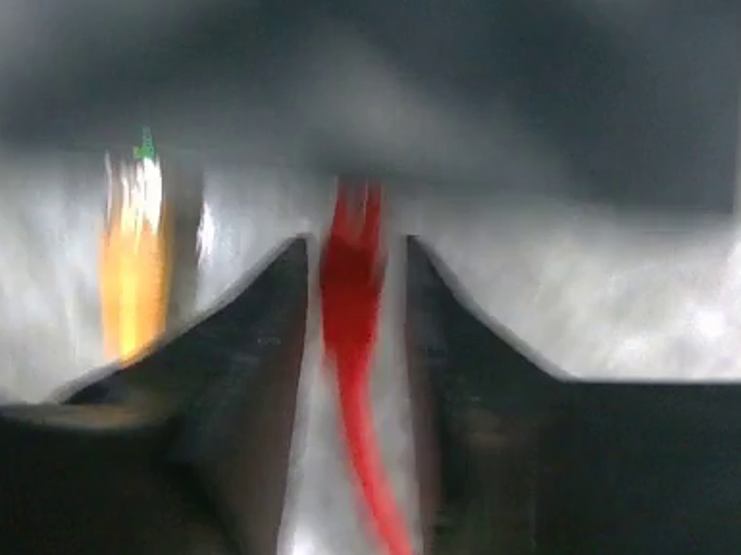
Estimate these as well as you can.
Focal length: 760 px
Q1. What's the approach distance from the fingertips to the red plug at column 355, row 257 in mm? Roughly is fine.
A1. 5 millimeters

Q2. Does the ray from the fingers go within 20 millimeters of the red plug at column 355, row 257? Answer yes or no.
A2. yes

